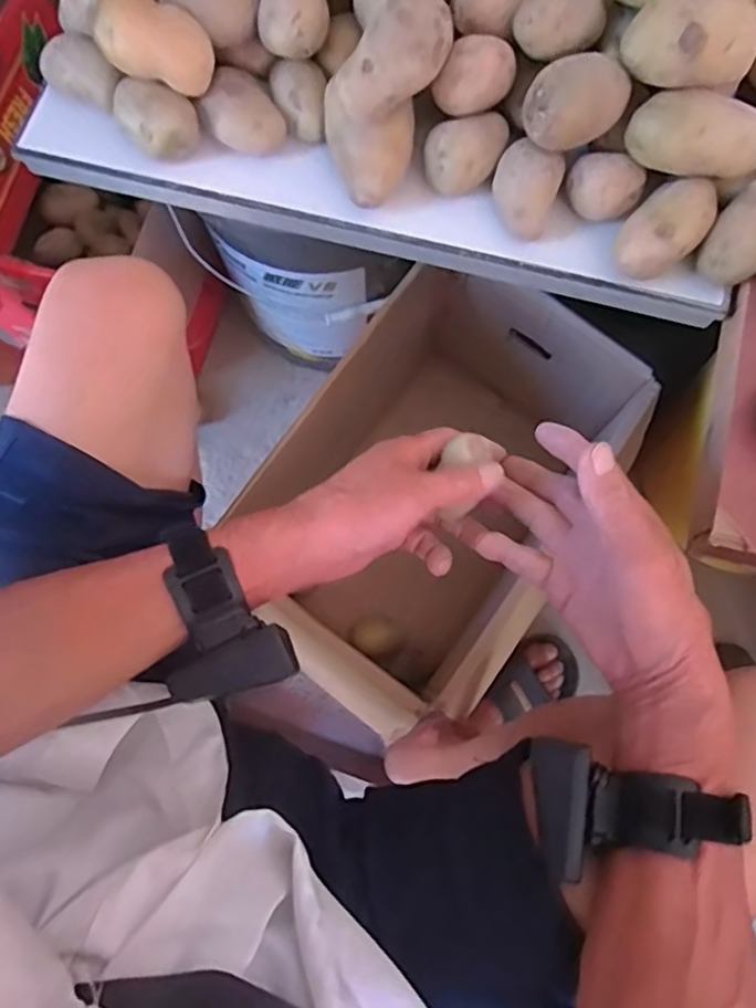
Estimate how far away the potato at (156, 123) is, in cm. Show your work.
Opposite edges: (113, 115), (197, 115)
True size ≈ 6.6 cm
Apparent size = 197 - 113 = 84 px
Focal length ≈ 660 px
Depth = focal length * true size / apparent size = 660 * 6.6 / 84 = 51.9 cm
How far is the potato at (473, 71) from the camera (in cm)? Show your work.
Opposite edges: (432, 84), (513, 84)
True size ≈ 5.9 cm
Apparent size = 513 - 432 = 81 px
Depth = focal length * true size / apparent size = 660 * 5.9 / 81 = 48.1 cm
